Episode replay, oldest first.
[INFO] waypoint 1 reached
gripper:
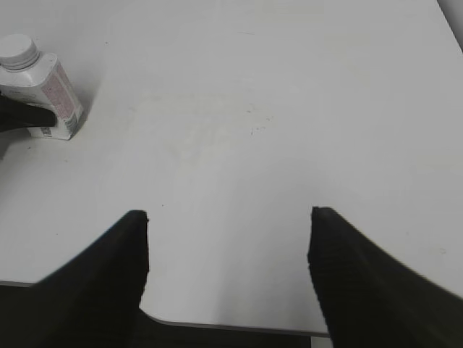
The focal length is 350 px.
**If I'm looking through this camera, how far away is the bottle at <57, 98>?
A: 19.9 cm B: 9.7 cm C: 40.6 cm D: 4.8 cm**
C

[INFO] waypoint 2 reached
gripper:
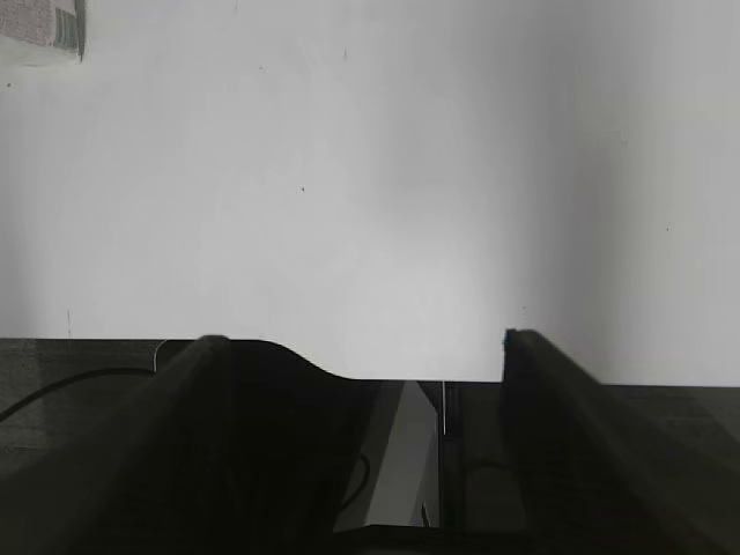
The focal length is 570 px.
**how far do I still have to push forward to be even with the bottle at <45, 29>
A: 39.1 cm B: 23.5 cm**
B

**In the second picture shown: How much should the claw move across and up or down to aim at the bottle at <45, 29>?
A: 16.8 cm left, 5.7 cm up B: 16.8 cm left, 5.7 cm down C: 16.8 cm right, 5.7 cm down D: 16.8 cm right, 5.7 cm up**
A

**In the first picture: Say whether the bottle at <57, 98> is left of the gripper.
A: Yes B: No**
A

